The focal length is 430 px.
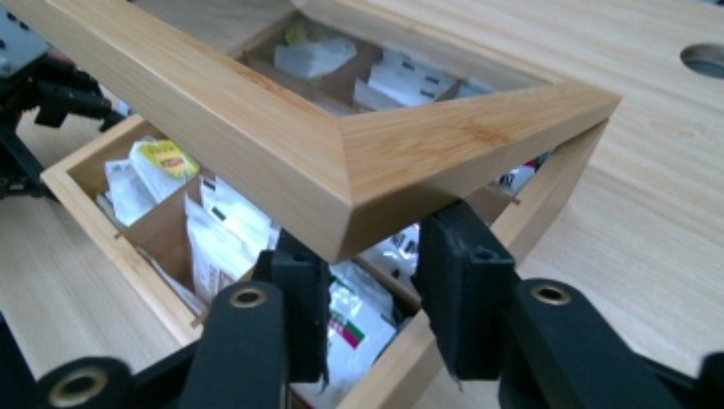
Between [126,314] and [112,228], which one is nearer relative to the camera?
[112,228]

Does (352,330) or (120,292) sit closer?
(352,330)

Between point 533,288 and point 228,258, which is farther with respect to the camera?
point 228,258

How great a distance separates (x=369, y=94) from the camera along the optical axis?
27.6cm

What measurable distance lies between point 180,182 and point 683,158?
0.334m

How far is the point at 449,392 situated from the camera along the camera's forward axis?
0.229 m

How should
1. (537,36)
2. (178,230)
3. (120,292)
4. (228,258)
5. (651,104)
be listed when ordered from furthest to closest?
(537,36) → (651,104) → (120,292) → (178,230) → (228,258)

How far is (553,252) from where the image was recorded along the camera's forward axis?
0.897 feet

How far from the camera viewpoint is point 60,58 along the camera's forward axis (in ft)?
0.977

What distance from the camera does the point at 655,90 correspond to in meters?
0.352

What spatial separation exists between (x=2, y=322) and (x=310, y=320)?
414 mm

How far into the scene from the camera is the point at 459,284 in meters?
0.076

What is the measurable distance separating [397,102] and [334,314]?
14.2 centimetres

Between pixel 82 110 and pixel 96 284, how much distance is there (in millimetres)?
131

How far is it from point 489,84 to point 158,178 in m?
0.203

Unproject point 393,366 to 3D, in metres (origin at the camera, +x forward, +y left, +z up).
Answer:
(0.155, -0.011, -0.057)

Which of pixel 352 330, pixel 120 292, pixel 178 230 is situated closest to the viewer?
pixel 352 330

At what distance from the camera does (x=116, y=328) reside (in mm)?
259

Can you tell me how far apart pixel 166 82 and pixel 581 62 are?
38.3 centimetres

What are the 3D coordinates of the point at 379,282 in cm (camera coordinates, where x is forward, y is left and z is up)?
(19.6, -0.8, -3.5)

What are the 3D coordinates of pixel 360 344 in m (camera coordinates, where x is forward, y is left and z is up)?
(0.178, 0.001, -0.057)

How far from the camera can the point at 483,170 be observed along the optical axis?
0.105 metres

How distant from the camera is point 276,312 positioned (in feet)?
0.218
